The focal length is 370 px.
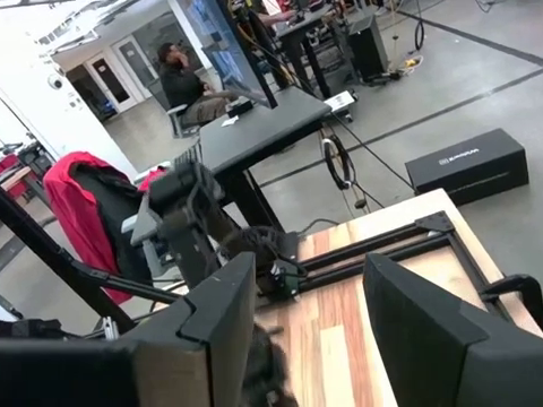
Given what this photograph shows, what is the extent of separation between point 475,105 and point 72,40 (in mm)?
4561

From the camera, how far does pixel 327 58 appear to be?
4543 millimetres

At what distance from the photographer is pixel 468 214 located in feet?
6.240

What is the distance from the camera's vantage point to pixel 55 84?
377.9 cm

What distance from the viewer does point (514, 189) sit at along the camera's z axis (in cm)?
189.2

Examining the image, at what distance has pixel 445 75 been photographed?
3372 mm

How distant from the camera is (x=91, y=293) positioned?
785mm

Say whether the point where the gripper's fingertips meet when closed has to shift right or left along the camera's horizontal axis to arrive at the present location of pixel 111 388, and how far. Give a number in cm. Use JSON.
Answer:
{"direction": "left", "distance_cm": 2.7}

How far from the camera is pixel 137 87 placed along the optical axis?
16.207ft

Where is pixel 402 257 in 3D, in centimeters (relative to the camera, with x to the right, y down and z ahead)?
(25.2, 10.4, 70.6)

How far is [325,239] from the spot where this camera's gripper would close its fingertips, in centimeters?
76.7

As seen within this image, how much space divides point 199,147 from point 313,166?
1.684 meters

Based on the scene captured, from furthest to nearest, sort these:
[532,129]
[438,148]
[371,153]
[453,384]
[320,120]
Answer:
1. [371,153]
2. [438,148]
3. [532,129]
4. [320,120]
5. [453,384]

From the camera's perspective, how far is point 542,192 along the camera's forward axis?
179.1 cm

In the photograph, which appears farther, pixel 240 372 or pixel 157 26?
pixel 157 26

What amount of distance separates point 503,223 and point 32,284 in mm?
3794

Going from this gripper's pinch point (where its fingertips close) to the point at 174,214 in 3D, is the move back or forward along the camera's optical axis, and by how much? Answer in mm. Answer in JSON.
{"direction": "forward", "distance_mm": 338}

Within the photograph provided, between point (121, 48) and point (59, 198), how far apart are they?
12.400ft

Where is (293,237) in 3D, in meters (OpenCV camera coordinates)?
(0.054, 0.084, 0.894)

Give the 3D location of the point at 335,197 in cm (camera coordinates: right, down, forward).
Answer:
(43.8, -4.3, 251.7)

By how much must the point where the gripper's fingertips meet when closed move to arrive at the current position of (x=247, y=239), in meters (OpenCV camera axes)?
(-0.056, 0.046, 0.565)

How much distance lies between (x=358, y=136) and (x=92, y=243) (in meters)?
2.272

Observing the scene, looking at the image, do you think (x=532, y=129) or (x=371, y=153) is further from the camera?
(x=371, y=153)

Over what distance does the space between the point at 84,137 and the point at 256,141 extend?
3446mm

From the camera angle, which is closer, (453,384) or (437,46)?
(453,384)

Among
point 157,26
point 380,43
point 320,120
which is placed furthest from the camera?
point 157,26

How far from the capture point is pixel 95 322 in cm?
248.6
